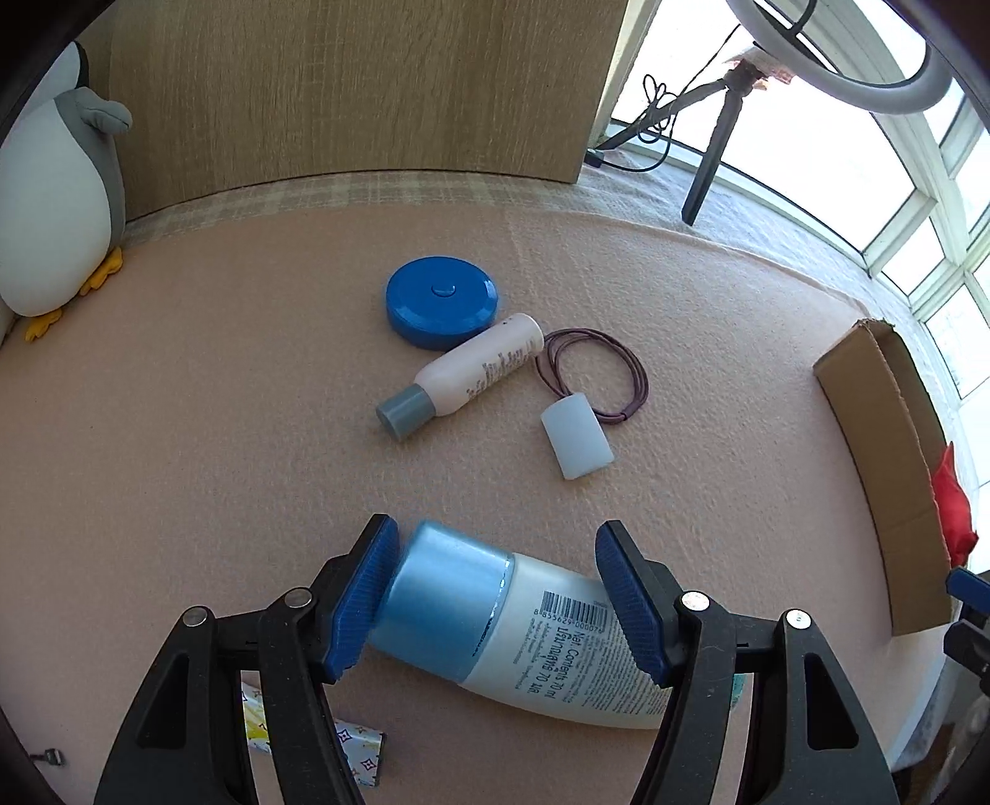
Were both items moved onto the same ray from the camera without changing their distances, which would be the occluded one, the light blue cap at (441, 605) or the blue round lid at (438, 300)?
The blue round lid
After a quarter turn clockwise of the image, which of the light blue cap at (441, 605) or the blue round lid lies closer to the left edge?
The light blue cap
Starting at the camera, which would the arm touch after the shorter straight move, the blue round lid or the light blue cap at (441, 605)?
The light blue cap
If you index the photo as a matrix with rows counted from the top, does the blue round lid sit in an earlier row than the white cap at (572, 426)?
Yes
